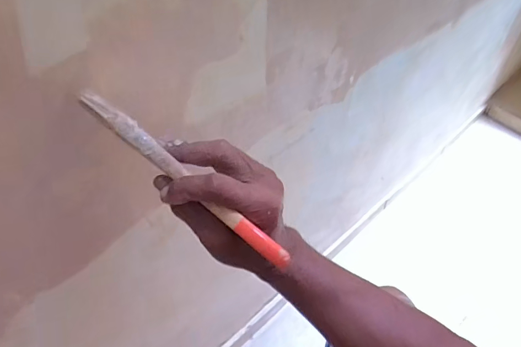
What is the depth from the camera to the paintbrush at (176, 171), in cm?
30.0
